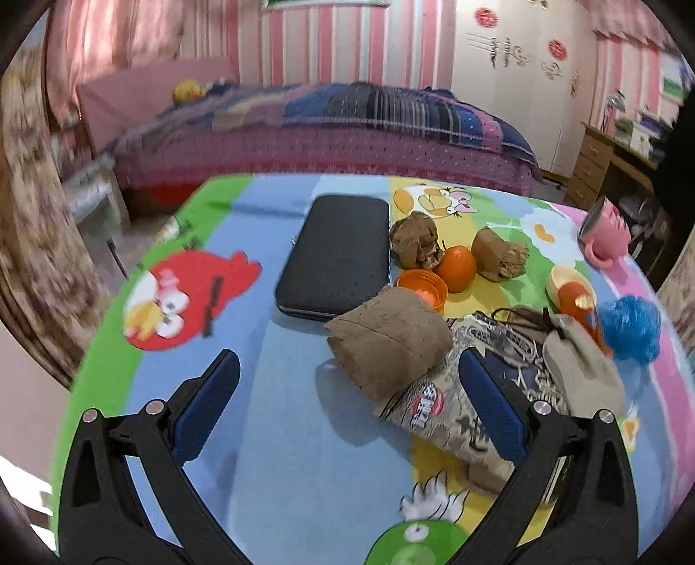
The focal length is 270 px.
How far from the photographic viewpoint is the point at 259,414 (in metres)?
0.134

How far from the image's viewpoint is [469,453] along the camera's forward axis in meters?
0.099

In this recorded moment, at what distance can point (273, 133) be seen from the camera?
0.888m

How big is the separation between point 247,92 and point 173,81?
0.670 m

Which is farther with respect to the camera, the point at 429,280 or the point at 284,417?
the point at 429,280

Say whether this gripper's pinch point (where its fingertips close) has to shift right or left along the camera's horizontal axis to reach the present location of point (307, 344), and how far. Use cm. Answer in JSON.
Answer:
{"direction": "left", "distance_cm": 2.6}

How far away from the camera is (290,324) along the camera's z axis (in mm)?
182

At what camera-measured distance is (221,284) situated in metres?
0.207

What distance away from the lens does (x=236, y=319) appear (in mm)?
183

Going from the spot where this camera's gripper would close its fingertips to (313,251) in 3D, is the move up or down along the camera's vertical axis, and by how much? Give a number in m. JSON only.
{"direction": "up", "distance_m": 0.055}

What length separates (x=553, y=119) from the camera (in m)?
1.617

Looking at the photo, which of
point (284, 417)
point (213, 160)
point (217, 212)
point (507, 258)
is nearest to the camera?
point (284, 417)

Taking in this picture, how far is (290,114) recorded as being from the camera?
2.839 ft

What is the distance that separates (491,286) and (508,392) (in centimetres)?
16.1

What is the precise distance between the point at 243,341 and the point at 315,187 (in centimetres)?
22.4

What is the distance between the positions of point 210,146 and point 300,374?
111.7 cm

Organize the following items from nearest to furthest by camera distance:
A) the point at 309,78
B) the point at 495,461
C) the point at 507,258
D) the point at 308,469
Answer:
1. the point at 495,461
2. the point at 308,469
3. the point at 507,258
4. the point at 309,78

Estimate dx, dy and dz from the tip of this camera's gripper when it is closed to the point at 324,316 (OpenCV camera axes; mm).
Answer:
(-15, -8, 49)

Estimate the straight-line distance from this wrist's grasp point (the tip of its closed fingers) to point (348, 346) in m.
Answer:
0.001

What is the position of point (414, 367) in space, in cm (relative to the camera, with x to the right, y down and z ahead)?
(3.6, 4.8, 13.4)

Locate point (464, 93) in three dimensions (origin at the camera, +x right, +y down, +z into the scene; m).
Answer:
(0.982, -1.531, 1.699)

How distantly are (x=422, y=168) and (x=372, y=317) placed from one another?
92.6 centimetres

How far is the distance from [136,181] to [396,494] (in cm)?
159.7

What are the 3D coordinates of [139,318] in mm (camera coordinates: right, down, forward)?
(-176, 36, 175)

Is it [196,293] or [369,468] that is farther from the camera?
[196,293]

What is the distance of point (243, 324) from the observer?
18.0 cm

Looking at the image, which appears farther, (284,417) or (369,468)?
(284,417)
